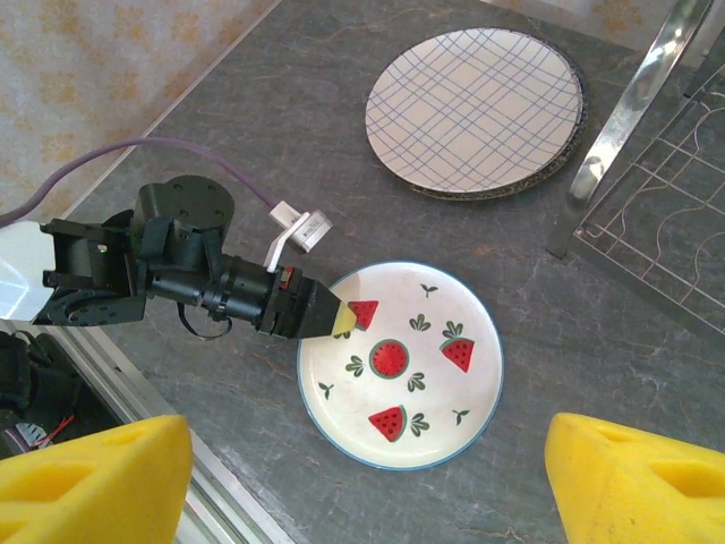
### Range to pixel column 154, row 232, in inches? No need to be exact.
13 inches

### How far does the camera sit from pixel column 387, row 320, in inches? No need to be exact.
19 inches

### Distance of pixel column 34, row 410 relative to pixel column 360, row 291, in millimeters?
382 millimeters

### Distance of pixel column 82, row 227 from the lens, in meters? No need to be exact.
0.34 meters

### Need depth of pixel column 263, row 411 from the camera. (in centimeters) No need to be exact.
49 centimeters

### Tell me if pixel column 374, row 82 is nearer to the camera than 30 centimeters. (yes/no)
no

